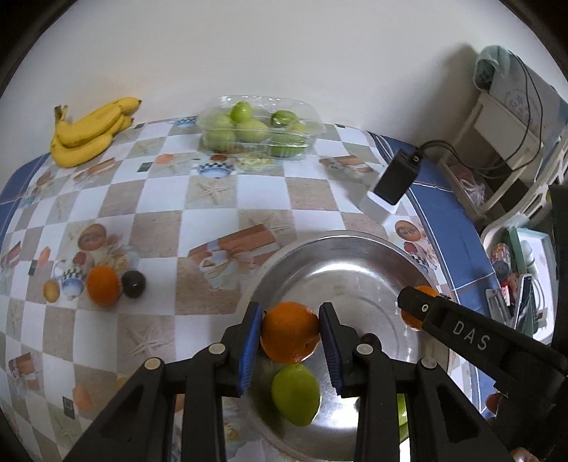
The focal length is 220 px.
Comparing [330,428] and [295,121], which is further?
[295,121]

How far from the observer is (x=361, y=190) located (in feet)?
1.041

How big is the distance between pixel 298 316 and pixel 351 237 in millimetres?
133

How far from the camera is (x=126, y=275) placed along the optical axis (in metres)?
0.168

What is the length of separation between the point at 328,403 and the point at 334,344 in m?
0.135

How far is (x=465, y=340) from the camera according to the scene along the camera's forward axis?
60mm

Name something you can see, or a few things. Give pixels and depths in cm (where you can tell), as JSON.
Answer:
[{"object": "small yellowish fruit", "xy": [52, 290]}, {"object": "steel bowl", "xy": [355, 245], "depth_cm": 22.8}, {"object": "white block", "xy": [380, 205], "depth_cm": 26.9}, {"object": "checkered tablecloth", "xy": [213, 199], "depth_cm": 25.1}, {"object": "dark round fruit", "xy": [133, 283], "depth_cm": 16.8}]

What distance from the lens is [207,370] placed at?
6.2cm

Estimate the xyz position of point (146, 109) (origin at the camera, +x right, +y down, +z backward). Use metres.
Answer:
(-0.289, -0.287, -0.305)

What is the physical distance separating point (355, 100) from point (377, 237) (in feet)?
1.124

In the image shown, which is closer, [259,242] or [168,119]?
[259,242]

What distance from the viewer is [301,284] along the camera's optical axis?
216mm

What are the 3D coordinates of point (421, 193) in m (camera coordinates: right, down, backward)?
(0.264, -0.113, -0.362)

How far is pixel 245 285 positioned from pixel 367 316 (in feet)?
0.435

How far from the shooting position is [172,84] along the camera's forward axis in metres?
0.282

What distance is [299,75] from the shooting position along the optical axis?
31.9cm

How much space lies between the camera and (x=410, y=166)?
22.0cm

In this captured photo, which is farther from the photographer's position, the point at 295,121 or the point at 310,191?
the point at 295,121
